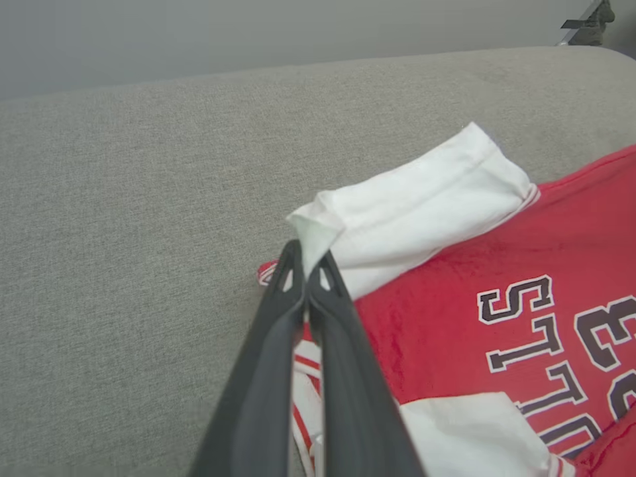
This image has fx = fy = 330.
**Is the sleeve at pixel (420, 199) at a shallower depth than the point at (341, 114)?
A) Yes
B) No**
A) Yes

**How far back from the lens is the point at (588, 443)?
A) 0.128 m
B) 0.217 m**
B) 0.217 m

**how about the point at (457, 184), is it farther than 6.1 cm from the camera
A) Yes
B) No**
A) Yes

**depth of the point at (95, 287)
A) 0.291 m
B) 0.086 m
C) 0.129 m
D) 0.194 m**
D) 0.194 m

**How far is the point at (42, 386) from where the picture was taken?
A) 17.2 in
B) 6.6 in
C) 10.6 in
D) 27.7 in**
B) 6.6 in

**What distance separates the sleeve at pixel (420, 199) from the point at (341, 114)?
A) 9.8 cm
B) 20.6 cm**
B) 20.6 cm

